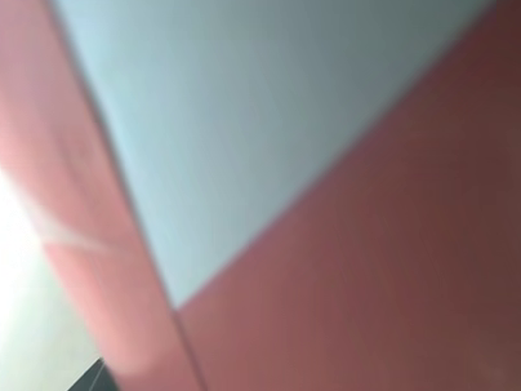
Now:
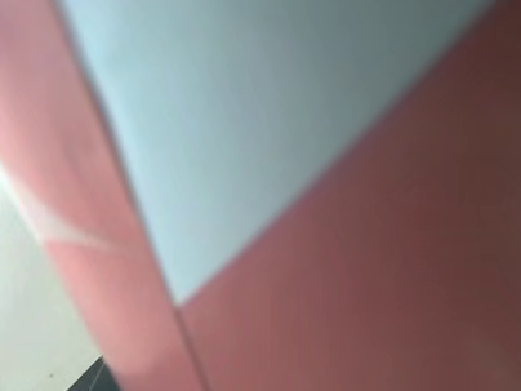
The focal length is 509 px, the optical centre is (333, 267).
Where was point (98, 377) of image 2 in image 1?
on the gripper
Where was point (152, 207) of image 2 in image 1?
moved
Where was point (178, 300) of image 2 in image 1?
moved
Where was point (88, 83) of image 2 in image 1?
moved
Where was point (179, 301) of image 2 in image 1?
moved
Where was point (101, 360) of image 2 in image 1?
on the gripper
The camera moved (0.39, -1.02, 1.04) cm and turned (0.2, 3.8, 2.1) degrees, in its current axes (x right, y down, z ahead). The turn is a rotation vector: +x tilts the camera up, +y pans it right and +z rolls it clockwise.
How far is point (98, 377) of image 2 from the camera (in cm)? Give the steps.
In image 1: it moves with the camera, so can't triangulate
Estimated depth ≈ 6.7 cm
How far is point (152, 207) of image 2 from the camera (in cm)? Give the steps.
In image 1: it moved, so can't triangulate
Estimated depth ≈ 4.6 cm
